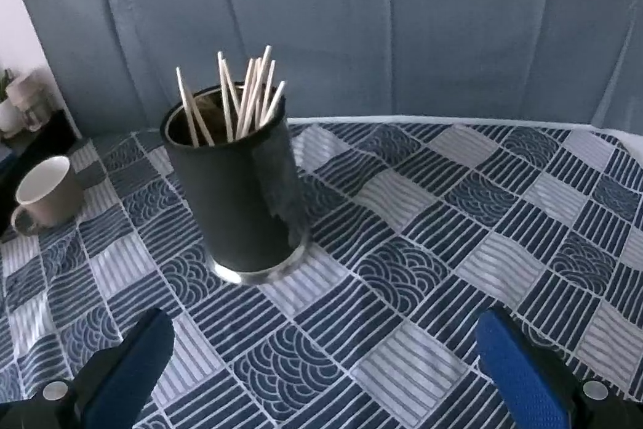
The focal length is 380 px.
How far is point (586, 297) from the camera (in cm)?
31.1
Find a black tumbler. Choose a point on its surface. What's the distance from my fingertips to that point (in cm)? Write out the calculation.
Where the fingertips would meet: pixel (323, 308), depth ~ 12.9 cm
Black tumbler: pixel (240, 187), depth ~ 29.6 cm
Ahead = object depth - fingertip depth = 29.6 - 12.9 = 16.7 cm
Right of the fingertips ~ -6.4 cm
Down from the fingertips ~ -5.0 cm
Straight-line distance = sqrt(ahead**2 + right**2 + down**2) = sqrt(16.7**2 + (-6.4)**2 + (-5.0)**2) = 18.6 cm
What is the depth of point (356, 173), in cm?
47.9
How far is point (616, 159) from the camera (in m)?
0.450
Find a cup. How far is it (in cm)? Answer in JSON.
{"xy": [49, 193], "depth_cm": 41.1}
